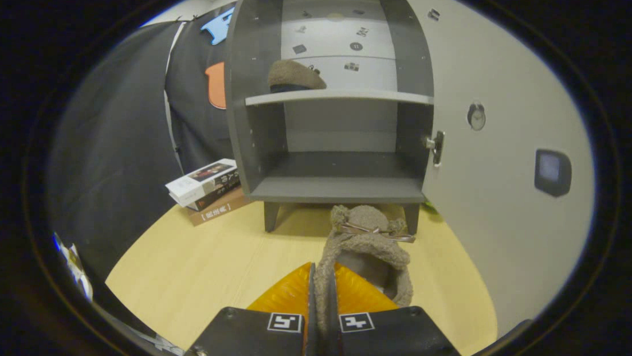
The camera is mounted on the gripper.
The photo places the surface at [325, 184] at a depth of 14 in.
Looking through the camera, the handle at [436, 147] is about 10 in away.
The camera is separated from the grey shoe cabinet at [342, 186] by 14 in.
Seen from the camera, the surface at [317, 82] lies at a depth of 15 in.
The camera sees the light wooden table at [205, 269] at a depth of 12 in.
